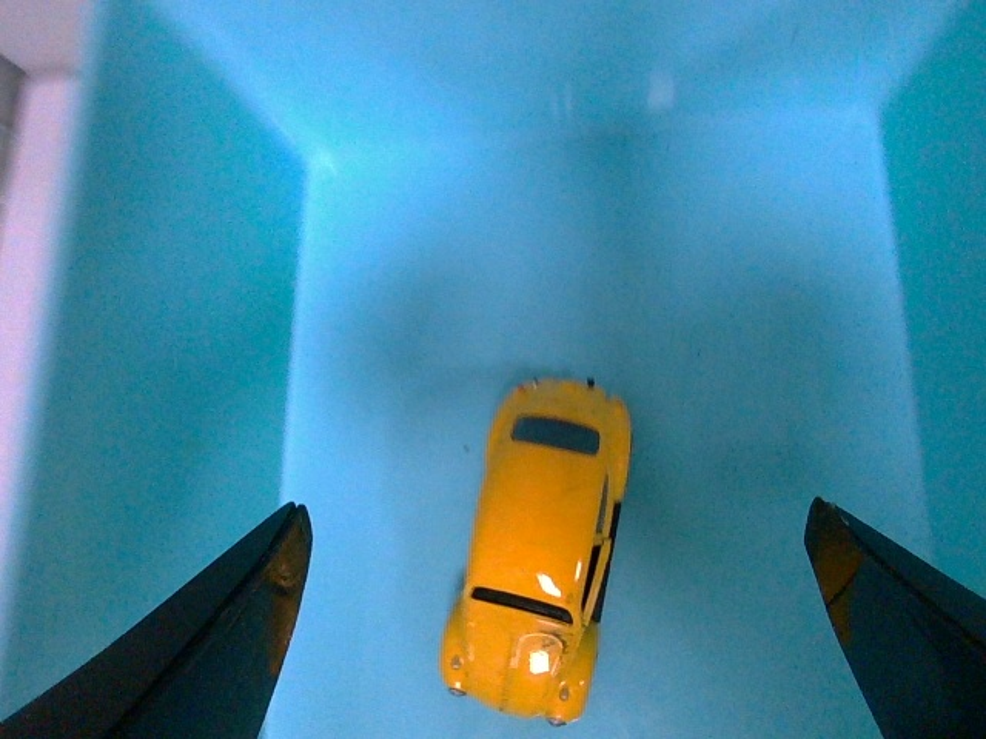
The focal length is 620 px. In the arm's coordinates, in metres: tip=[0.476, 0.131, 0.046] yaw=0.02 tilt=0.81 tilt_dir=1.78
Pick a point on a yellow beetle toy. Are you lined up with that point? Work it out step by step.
Yellow beetle toy: pixel (541, 547)
Where the gripper would land if lowered straight down: (570, 525)
Offset right in the picture ≈ -0.008 m
Offset up in the picture ≈ -0.006 m
Picture right, in the arm's axes = (cos(yaw), sin(yaw)) = (cos(0.02), sin(0.02)) = (1.000, 0.020)
Picture up, in the arm's axes = (-sin(yaw), cos(yaw)) = (-0.020, 1.000)
Move = offset right × picture right + offset up × picture up = -0.008 × (1.000, 0.020) + (-0.006) × (-0.020, 1.000) = (-0.008, -0.006) m
Goal = tip + move = (0.476, 0.131) + (-0.008, -0.006) = (0.468, 0.125) m
Length of the move = √((-0.008)² + (-0.006)²) = 0.010 m
Lined up (within 0.02 m)? 0.010 < 0.02, so yes
